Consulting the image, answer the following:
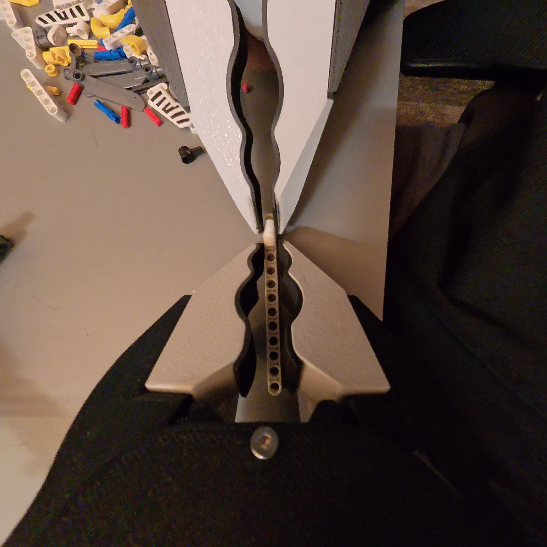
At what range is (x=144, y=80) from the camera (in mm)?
176

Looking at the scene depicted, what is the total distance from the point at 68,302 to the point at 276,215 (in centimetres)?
13.8

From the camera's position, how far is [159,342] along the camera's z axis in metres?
0.076

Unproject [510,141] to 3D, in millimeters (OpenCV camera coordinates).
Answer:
(180, -100, 189)

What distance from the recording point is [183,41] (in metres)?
0.096

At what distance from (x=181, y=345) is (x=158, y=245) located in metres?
0.099

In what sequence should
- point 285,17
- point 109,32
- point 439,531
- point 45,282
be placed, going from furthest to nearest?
1. point 109,32
2. point 45,282
3. point 285,17
4. point 439,531

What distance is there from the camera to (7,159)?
167mm

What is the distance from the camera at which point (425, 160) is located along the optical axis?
0.813ft

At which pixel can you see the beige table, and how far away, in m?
(106, 223), 0.157 m

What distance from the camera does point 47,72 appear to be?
178 mm

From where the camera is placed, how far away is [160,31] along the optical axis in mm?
96

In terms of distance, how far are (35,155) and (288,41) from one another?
18.8 centimetres

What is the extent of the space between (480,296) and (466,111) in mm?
247

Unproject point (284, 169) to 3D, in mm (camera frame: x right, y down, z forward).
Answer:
(5, -49, 114)

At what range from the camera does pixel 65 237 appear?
15.5 cm

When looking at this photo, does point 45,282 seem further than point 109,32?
No

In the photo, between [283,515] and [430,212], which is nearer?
[283,515]
